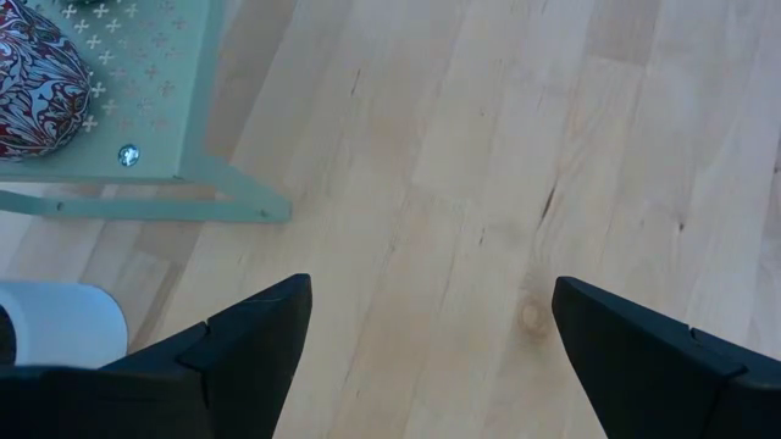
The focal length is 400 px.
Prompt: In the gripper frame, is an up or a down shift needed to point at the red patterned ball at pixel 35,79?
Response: up

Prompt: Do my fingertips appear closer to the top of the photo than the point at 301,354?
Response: yes

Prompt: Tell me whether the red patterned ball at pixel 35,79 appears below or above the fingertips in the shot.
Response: above

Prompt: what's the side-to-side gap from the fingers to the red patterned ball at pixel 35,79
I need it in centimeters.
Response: left: 13.9

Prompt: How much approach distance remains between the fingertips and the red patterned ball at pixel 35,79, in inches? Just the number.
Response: 2.1

